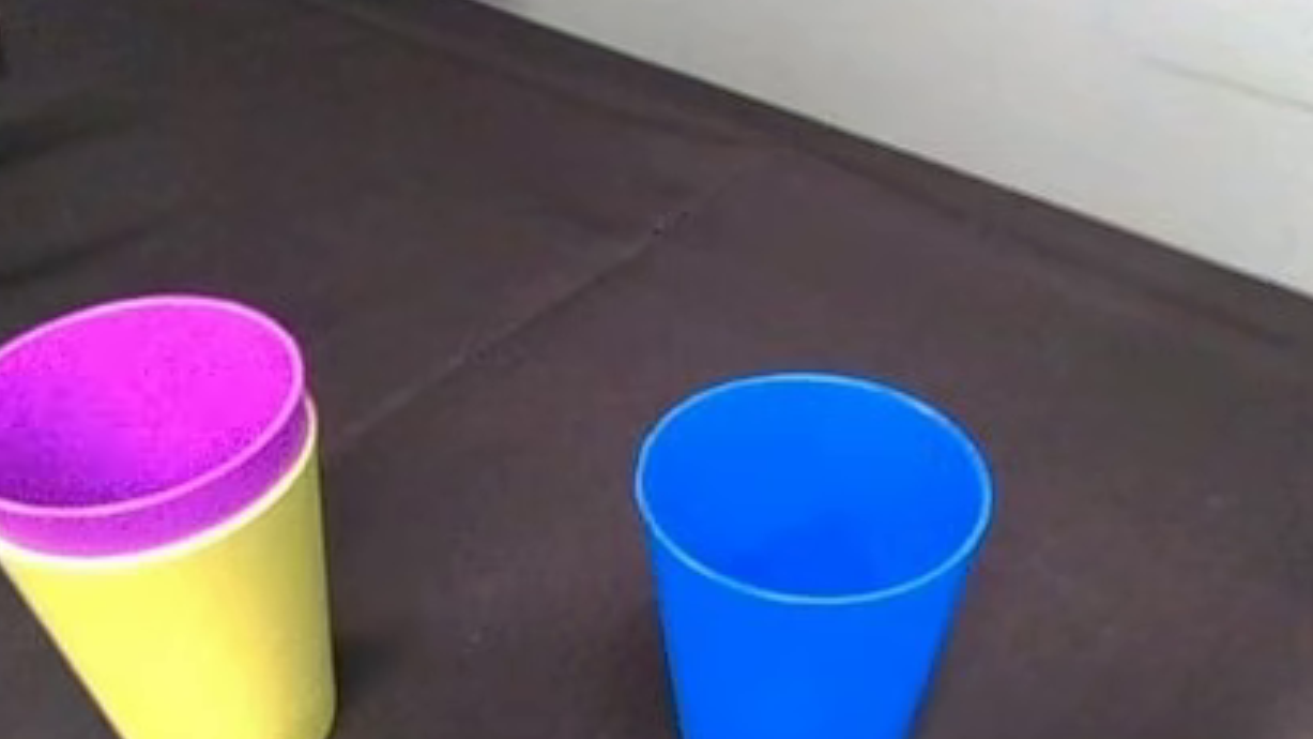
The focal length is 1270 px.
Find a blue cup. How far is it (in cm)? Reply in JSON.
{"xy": [810, 602], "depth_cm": 20.5}
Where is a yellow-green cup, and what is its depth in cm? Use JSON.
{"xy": [207, 657], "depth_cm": 23.5}
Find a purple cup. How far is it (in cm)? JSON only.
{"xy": [123, 412], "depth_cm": 25.7}
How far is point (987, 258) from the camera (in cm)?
43.9
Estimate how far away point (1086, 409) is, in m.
0.376
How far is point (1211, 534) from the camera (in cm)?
33.5
